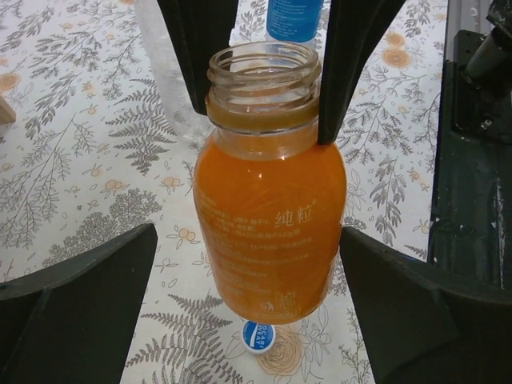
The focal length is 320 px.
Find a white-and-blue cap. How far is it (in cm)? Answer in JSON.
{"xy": [258, 336], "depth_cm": 25.1}
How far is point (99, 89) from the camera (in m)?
0.387
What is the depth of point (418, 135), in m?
0.372
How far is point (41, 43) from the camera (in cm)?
42.1
